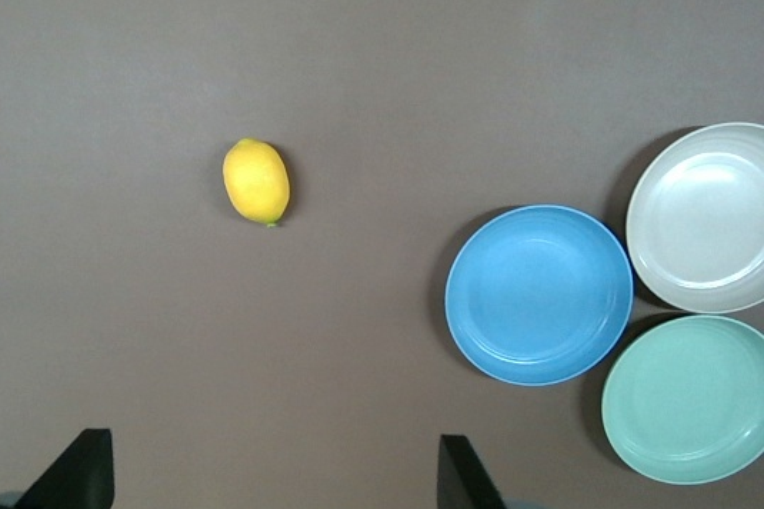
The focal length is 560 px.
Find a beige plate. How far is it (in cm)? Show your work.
Pixel: (703, 219)
Opposite edges: (694, 130), (694, 310)
Apparent span = 310 - 130 = 180 px
Physical span: about 19.0 cm
Distance = focal length * physical span / apparent span = 560 * 19.0 / 180 = 59.1 cm
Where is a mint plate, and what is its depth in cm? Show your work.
Pixel: (686, 398)
Opposite edges: (681, 316), (681, 483)
Apparent span = 483 - 316 = 167 px
Physical span: about 19.2 cm
Distance = focal length * physical span / apparent span = 560 * 19.2 / 167 = 64.4 cm
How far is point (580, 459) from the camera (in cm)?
63.8
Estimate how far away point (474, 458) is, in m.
0.135
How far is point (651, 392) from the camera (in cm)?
61.5
